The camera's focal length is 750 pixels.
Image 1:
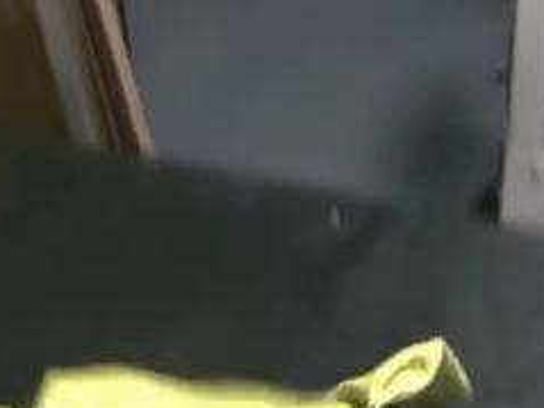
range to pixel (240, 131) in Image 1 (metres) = 2.35
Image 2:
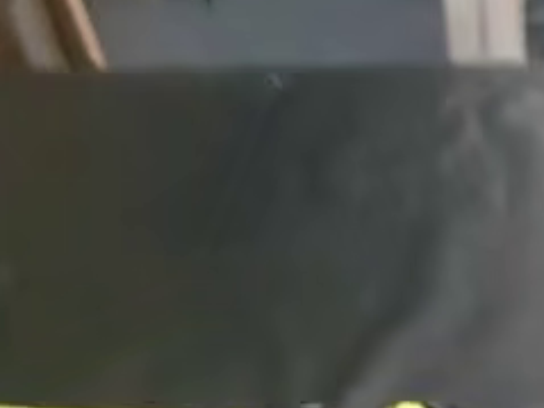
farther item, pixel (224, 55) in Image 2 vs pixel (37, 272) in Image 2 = pixel (224, 55) in Image 2
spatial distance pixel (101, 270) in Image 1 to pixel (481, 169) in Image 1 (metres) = 1.76
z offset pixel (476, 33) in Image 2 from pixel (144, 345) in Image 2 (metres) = 0.78
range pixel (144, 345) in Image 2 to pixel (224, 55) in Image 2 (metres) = 2.59
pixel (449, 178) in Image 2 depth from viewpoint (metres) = 0.37
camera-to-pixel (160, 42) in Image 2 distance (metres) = 3.07
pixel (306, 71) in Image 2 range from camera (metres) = 0.51
